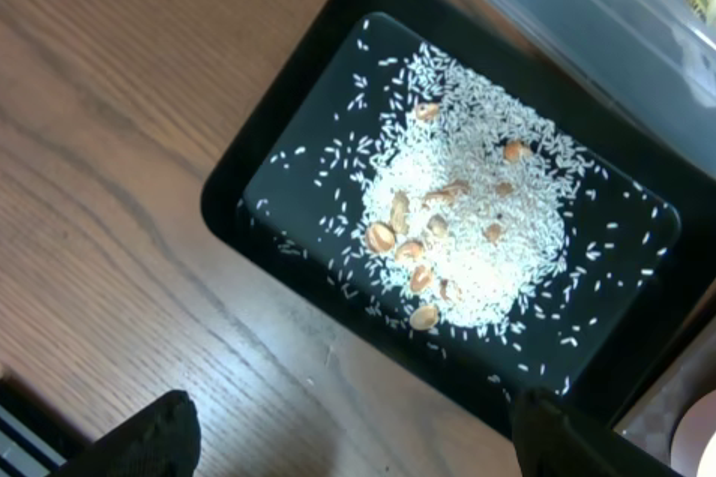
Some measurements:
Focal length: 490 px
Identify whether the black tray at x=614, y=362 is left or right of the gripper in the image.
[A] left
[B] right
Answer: [B]
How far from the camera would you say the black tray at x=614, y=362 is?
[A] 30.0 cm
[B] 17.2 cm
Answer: [A]
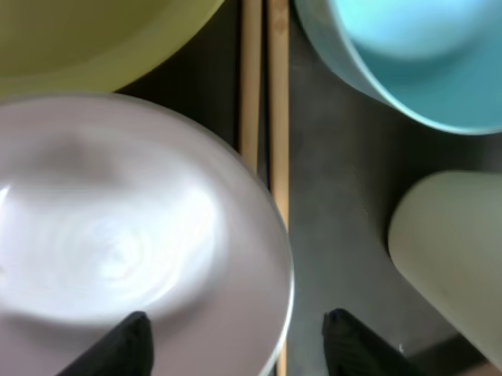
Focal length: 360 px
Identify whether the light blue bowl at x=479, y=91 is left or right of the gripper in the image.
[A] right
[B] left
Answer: [A]
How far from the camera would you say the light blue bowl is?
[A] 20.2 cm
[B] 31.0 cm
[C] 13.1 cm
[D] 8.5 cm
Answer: [C]
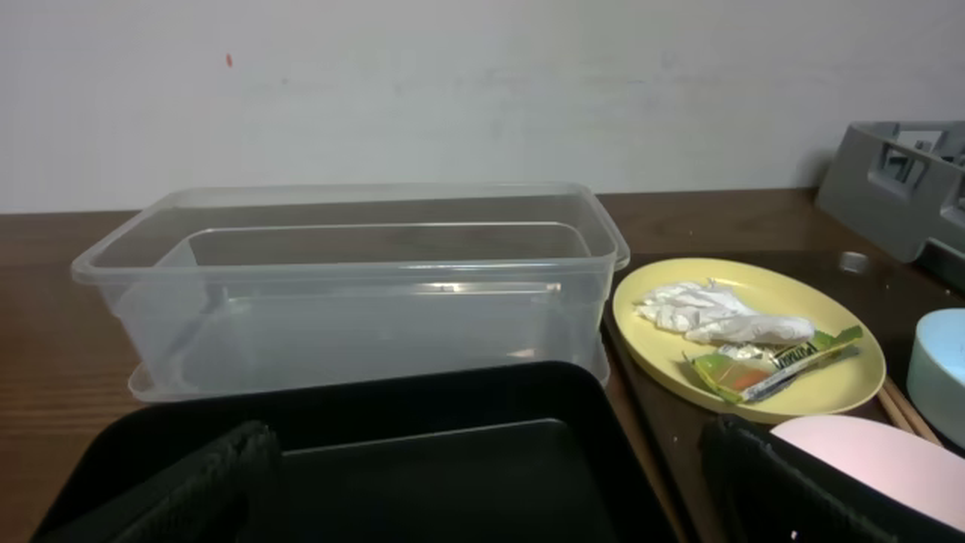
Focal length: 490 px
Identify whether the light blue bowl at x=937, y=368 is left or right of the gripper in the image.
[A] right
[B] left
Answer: [A]
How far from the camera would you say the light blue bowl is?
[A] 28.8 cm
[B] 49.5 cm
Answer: [A]
